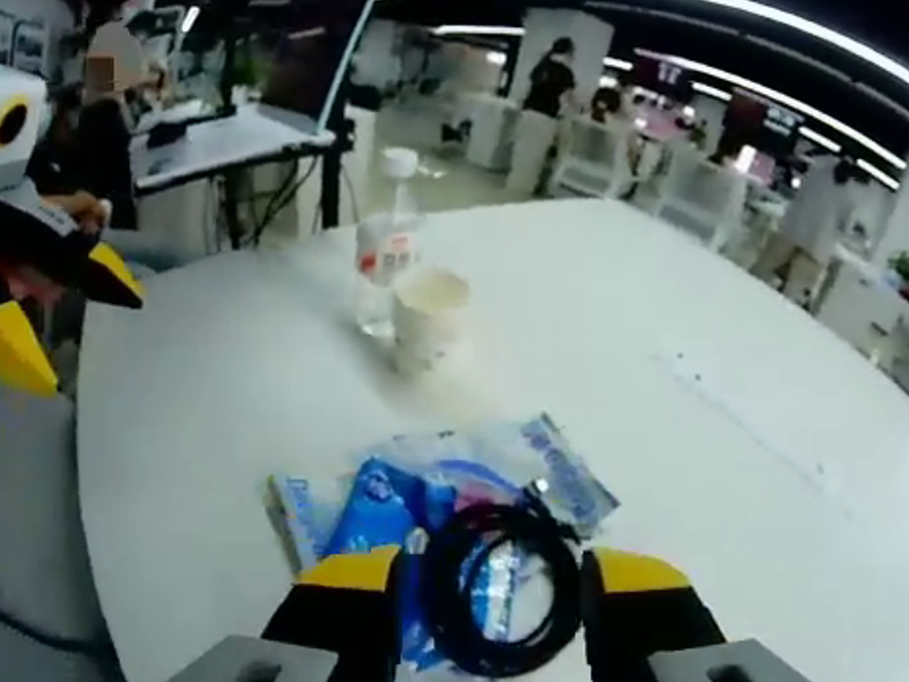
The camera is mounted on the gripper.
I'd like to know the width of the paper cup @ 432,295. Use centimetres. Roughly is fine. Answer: roughly 6cm
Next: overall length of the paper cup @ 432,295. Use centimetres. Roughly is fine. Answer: roughly 9cm
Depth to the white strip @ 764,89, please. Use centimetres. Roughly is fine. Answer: roughly 308cm
